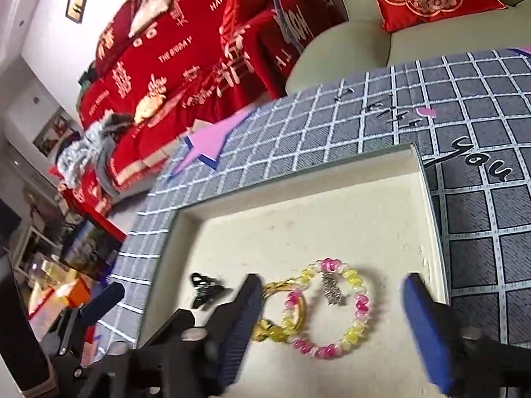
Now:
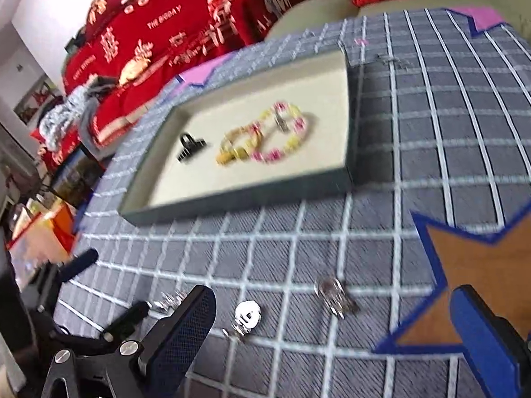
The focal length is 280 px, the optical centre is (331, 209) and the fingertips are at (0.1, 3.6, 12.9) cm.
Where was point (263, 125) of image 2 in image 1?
[305, 289]
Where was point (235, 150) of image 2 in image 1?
[269, 327]
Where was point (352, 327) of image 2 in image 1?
out of view
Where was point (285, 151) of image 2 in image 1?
[344, 347]
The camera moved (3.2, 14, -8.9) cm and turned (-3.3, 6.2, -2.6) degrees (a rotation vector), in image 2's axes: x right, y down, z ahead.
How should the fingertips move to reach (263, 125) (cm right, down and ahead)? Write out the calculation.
In image 1: (305, 289)
Lens distortion: small
With the camera's turn undone = (305, 289) rotated by (3.3, -6.2, 2.6) degrees = (271, 271)
Disparity in y = 271 - 125 = 146 px
Pixels from centre = 271 - 209 = 62 px
Depth = (focal length × move down - pixels from centre × move ahead) / disparity = (280 × 14 - 62 × (-8.9)) / 146 = (3920 - (-551.8)) / 146 = 4471.8 / 146 = 30.6 cm
Right of the camera ≈ -7.9 cm
Down from the camera ≈ -9.7 cm
From the fingertips = (right, down, depth) - fingertips = (-7.9, -9.7, 30.6) - (0.1, 3.6, 12.9) = (-8.0, -13.3, 17.7) cm
Is that point where the fingertips would close? no
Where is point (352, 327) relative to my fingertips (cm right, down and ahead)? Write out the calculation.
In image 1: out of view, so can't triangulate
Depth ≈ 17.1 cm
Right of the camera ≈ 1.3 cm
Down from the camera ≈ 7.7 cm
From the fingertips = (right, down, depth) - fingertips = (1.3, 7.7, 17.1) - (0.1, 3.6, 12.9) = (1.2, 4.1, 4.2) cm
Is that point where the fingertips would close? no
